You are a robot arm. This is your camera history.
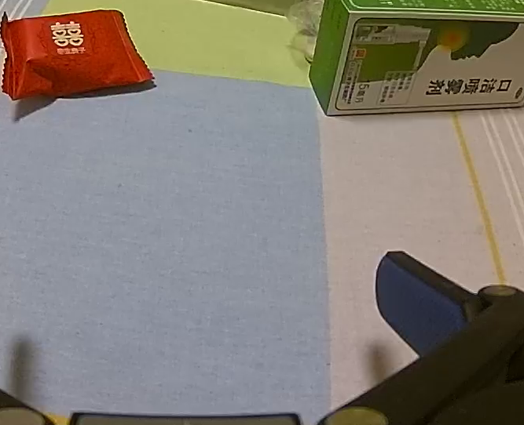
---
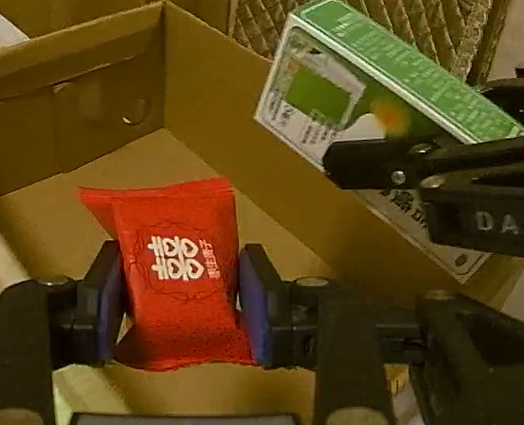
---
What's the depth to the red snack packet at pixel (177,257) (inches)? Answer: Roughly 5.7 inches from the viewpoint.
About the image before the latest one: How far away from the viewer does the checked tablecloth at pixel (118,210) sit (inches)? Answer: Somewhere near 8.4 inches.
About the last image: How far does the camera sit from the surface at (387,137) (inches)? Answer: Close to 8.4 inches.
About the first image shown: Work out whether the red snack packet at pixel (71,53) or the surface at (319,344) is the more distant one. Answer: Farther: the red snack packet at pixel (71,53)
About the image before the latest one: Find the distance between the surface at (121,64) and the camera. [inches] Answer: 9.8 inches or so.
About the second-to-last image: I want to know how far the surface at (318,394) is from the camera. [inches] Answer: Its depth is about 7.1 inches.
